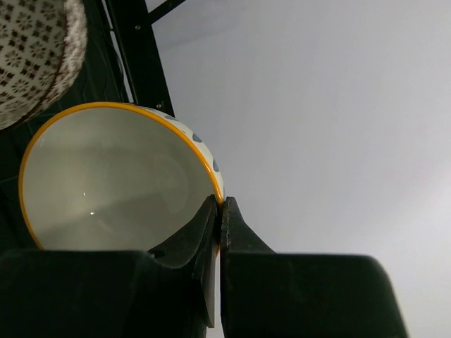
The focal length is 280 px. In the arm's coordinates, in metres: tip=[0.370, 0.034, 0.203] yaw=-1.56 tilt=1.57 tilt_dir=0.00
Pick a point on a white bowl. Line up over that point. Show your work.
White bowl: pixel (115, 175)
Going straight down, the gripper lands at: (86, 221)
Offset right in the image ≈ -0.012 m, after correcting for the viewing angle (in raw pixels, the point is right of the landing spot)
Offset up in the image ≈ 0.023 m
Image right, in the arm's axes = (cos(yaw), sin(yaw)) = (cos(-1.56), sin(-1.56)) = (0.011, -1.000)
Image up, in the arm's axes = (-sin(yaw), cos(yaw)) = (1.000, 0.011)
Move = offset right × image right + offset up × image up = -0.012 × (0.011, -1.000) + 0.023 × (1.000, 0.011) = (0.023, 0.012) m
New position = tip + move = (0.370, 0.034) + (0.023, 0.012) = (0.393, 0.046) m
Distance to move = √(0.023² + 0.012²) = 0.026 m
Lined up before the move (within 0.02 m)? 0.026 ≥ 0.02, so no
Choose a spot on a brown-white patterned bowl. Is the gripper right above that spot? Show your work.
Brown-white patterned bowl: pixel (43, 32)
Going straight down, the gripper lands at: (86, 221)
Offset right in the image ≈ -0.080 m
Offset up in the image ≈ 0.086 m
Image right, in the arm's axes = (cos(yaw), sin(yaw)) = (cos(-1.56), sin(-1.56)) = (0.011, -1.000)
Image up, in the arm's axes = (-sin(yaw), cos(yaw)) = (1.000, 0.011)
Move = offset right × image right + offset up × image up = -0.080 × (0.011, -1.000) + 0.086 × (1.000, 0.011) = (0.085, 0.081) m
New position = tip + move = (0.370, 0.034) + (0.085, 0.081) = (0.455, 0.115) m
Distance to move = √(0.085² + 0.081²) = 0.117 m
Lined up (within 0.02 m)? 0.117 ≥ 0.02, so no
